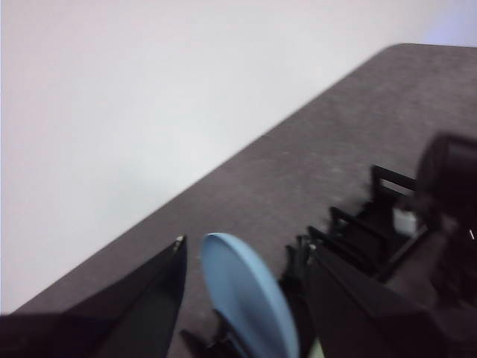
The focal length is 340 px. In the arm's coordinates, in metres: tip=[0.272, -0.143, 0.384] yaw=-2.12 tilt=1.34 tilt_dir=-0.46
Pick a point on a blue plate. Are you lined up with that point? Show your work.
Blue plate: at (249, 298)
Going straight down, the gripper lands: below the image
Offset right in the image: about -0.098 m
Offset up in the image: about 0.199 m
Image right, in the arm's axes = (cos(yaw), sin(yaw)) = (cos(-2.12), sin(-2.12)) = (-0.522, -0.853)
Image up, in the arm's axes = (-sin(yaw), cos(yaw)) = (0.853, -0.522)
Move = offset right * image right + offset up * image up = -0.098 * (-0.522, -0.853) + 0.199 * (0.853, -0.522) = (0.221, -0.020) m
Goal = tip + move = (0.272, -0.143) + (0.221, -0.020) = (0.493, -0.163) m
Distance to move = sqrt(0.221^2 + (-0.020)^2) = 0.222 m
Lined up (within 0.02 m)? 0.222 >= 0.02, so no
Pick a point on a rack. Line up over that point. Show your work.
Rack: at (358, 232)
Going straight down, the gripper lands: below the image
Offset right in the image: about 0.074 m
Offset up in the image: about 0.289 m
Image right, in the arm's axes = (cos(yaw), sin(yaw)) = (cos(-2.12), sin(-2.12)) = (-0.522, -0.853)
Image up, in the arm's axes = (-sin(yaw), cos(yaw)) = (0.853, -0.522)
Move = offset right * image right + offset up * image up = 0.074 * (-0.522, -0.853) + 0.289 * (0.853, -0.522) = (0.208, -0.214) m
Goal = tip + move = (0.272, -0.143) + (0.208, -0.214) = (0.480, -0.357) m
Distance to move = sqrt(0.208^2 + (-0.214)^2) = 0.298 m
Lined up before moving (within 0.02 m)? 0.298 >= 0.02, so no
